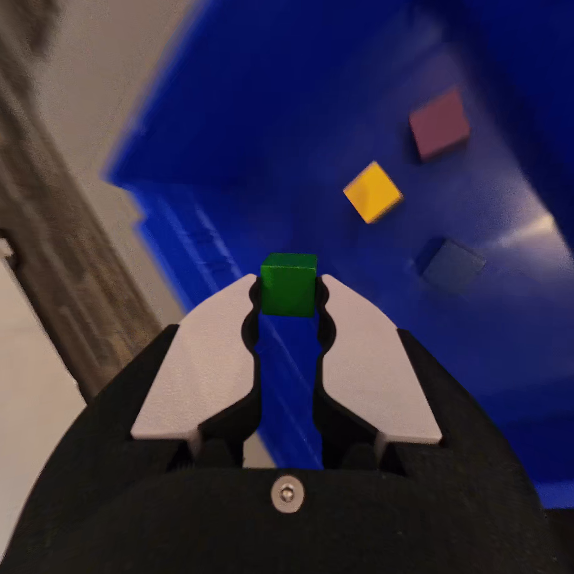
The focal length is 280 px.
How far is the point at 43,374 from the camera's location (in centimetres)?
199.7

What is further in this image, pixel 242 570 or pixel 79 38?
pixel 79 38

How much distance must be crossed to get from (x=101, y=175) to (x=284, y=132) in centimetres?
24.1

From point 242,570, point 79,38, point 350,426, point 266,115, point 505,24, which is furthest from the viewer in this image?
point 79,38

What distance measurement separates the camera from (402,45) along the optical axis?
0.572ft

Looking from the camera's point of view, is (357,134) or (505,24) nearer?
(505,24)

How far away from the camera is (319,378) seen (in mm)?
75

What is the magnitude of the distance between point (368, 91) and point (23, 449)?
256.0 centimetres

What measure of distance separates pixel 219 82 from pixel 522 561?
19.9 cm

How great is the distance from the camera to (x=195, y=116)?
0.163m

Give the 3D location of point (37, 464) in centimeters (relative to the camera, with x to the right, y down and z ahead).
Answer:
(-155.7, 111.3, 175.6)

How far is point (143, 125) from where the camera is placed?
150 mm

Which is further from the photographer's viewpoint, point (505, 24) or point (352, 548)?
point (505, 24)

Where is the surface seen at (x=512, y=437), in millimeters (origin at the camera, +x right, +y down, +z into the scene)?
(153, 102, 186)

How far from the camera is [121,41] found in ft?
0.892

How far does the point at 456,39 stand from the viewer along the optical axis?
16.2 cm

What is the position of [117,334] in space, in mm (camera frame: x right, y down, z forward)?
(-1038, 292, 1743)

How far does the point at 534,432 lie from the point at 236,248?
24.0 cm

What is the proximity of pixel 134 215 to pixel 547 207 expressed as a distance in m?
0.360

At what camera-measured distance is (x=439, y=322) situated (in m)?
0.200

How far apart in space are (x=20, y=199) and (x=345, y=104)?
2517 mm

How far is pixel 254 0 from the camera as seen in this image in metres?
0.124

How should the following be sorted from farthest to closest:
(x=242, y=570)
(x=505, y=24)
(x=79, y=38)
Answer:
(x=79, y=38) → (x=505, y=24) → (x=242, y=570)
